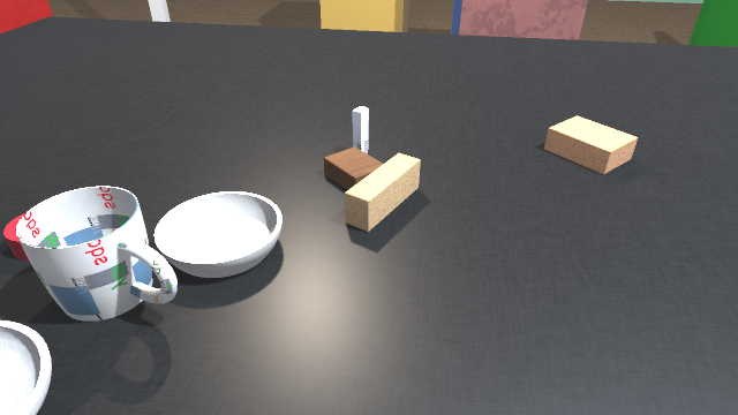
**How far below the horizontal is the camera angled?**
34 degrees.

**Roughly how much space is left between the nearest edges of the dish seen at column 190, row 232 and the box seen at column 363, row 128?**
14 cm.

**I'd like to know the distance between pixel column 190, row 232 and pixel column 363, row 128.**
21 cm.

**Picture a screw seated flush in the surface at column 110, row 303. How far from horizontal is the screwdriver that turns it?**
9 degrees.

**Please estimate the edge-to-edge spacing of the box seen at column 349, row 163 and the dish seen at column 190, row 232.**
8 cm.

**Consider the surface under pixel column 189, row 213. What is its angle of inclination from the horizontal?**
69 degrees.

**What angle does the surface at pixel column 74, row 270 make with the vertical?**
2 degrees.

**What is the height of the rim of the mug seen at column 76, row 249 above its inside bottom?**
7 cm.

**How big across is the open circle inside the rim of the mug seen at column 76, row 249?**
7 cm.

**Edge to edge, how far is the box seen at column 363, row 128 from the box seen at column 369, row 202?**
6 cm.

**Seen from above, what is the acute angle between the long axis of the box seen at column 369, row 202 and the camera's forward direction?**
34 degrees.

